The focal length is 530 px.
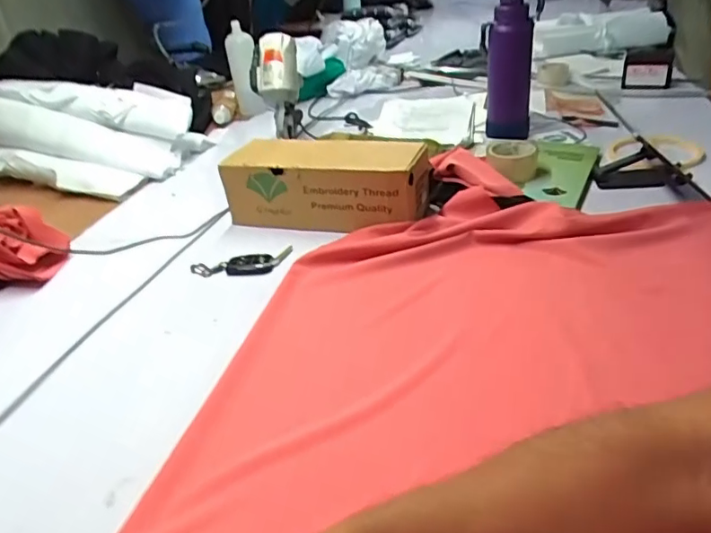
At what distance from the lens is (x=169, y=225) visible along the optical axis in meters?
1.05

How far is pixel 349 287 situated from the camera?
729 mm

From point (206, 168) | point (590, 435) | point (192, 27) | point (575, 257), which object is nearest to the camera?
point (590, 435)

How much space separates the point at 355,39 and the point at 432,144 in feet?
3.41

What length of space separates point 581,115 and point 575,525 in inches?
45.24

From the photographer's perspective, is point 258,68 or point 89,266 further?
point 258,68

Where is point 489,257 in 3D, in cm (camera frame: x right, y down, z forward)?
(19.8, -1.4, 78.8)

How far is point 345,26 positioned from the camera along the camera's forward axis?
6.673 feet

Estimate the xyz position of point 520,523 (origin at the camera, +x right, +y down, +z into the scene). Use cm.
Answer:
(9.5, 14.8, 30.7)

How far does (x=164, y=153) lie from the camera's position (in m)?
1.23

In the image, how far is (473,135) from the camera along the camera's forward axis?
1.23 m

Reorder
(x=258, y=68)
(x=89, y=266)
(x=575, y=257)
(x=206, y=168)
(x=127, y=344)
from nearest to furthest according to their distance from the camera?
1. (x=127, y=344)
2. (x=575, y=257)
3. (x=89, y=266)
4. (x=258, y=68)
5. (x=206, y=168)

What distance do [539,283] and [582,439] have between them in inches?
18.07

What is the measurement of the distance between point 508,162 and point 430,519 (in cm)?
74.2

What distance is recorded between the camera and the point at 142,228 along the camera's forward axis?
3.396ft

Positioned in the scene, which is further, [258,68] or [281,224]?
[258,68]

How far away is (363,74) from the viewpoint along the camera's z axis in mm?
1637

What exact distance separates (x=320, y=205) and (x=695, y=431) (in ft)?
2.24

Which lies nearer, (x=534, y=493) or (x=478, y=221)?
(x=534, y=493)

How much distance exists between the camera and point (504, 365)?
68.1 centimetres

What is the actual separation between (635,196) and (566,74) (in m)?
0.73

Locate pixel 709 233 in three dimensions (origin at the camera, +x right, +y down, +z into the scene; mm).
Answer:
(505, -47, 762)

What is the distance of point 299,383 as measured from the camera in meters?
0.58
